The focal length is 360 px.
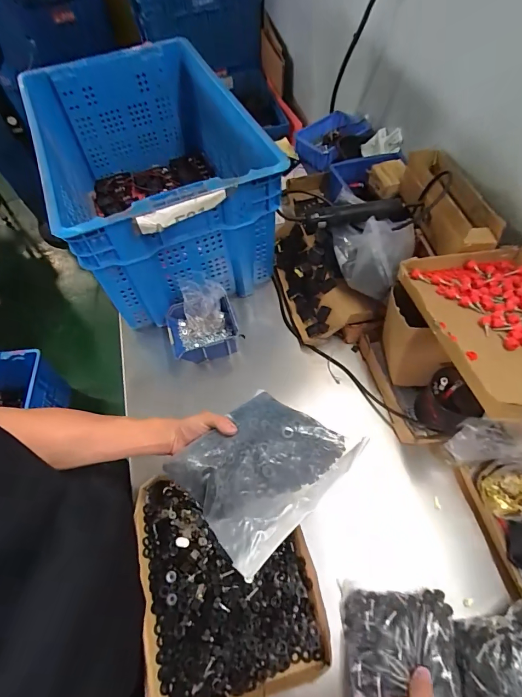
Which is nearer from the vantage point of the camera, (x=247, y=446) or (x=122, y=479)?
(x=247, y=446)

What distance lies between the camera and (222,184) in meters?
0.594

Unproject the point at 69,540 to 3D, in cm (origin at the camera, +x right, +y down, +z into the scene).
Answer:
(-20.2, 20.2, 38.2)

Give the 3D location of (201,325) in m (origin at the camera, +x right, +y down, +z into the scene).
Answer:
(-0.130, -0.050, 0.791)

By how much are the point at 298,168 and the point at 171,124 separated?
0.374 m

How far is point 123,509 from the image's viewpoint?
539mm

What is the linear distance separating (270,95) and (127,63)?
121.1cm

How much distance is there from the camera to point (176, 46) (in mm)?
871

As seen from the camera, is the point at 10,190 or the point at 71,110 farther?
the point at 10,190

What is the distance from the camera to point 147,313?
0.782 m

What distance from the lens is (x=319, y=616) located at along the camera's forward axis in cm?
53.2

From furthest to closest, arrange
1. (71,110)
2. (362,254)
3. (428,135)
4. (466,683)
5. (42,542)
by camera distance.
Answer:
(428,135) > (71,110) > (362,254) > (466,683) > (42,542)

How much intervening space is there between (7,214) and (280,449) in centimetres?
232.4

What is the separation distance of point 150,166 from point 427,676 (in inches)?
47.56

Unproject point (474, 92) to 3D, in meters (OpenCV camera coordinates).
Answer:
(0.551, -0.659, 0.937)

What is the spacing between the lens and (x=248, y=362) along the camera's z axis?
3.405 feet

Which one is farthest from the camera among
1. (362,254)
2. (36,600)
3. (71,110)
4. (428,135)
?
(428,135)

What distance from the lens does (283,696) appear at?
560mm

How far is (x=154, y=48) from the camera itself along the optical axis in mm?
860

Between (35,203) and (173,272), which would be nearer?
(173,272)

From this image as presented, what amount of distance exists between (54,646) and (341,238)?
0.735 meters

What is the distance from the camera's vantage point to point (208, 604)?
538mm

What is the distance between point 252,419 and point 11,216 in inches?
87.84
